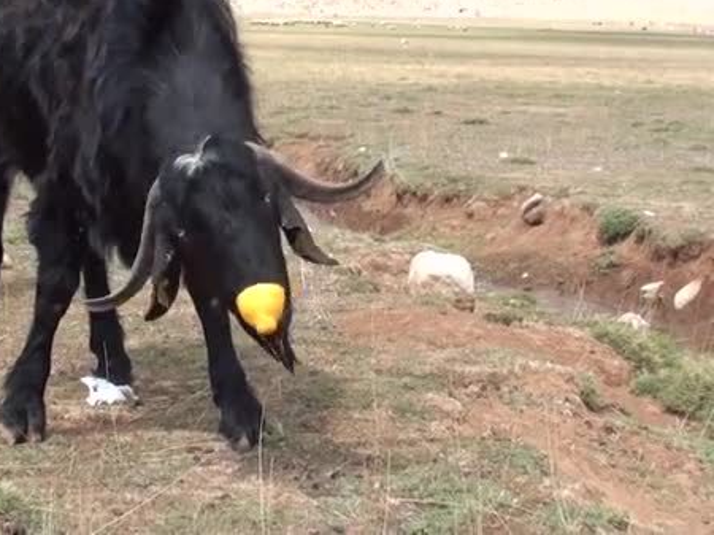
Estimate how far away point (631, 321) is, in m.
11.180
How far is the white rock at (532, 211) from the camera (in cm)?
1539.8
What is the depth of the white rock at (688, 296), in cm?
1254.3
